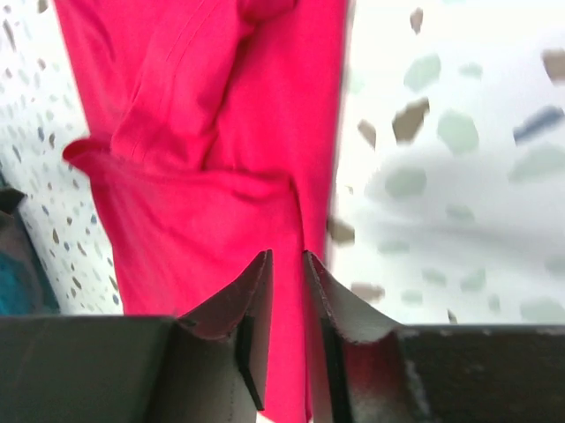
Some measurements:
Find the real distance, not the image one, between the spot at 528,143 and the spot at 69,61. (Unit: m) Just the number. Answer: 0.305
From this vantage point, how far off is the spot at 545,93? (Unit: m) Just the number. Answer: 0.120
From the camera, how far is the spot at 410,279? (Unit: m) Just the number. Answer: 0.177
